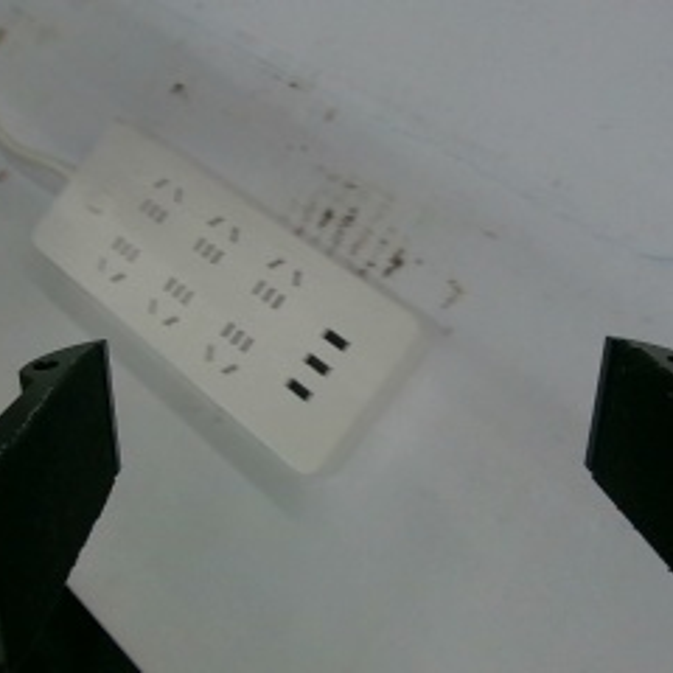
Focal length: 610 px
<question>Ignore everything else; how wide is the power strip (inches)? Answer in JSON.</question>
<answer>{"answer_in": 3.4}</answer>
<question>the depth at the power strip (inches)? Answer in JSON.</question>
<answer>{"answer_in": 11.8}</answer>
